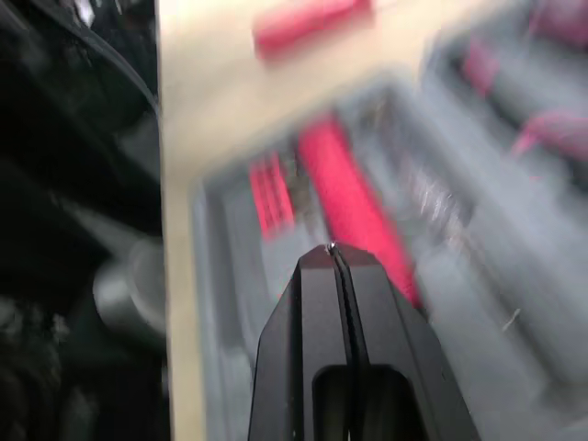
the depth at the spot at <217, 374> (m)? ~0.136 metres
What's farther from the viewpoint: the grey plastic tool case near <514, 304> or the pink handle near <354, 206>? the pink handle
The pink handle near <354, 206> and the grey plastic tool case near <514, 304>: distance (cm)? ~6.7 centimetres
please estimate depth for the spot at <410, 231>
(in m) ~0.145 metres
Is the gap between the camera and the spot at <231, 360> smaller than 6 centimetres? no
